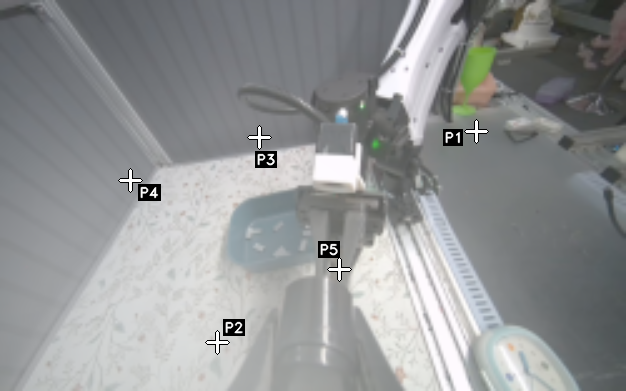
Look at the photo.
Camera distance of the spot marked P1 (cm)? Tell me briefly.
Somewhere near 67.1 cm.
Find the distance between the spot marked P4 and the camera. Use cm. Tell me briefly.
It's about 70.6 cm away.
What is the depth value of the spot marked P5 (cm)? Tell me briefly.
Depth: 21.4 cm.
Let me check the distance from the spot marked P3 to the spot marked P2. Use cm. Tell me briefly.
59.6 cm or so.
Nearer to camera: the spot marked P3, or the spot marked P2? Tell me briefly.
The spot marked P2, by the look of it.
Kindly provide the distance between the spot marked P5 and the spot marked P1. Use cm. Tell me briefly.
Just about 70.3 cm.
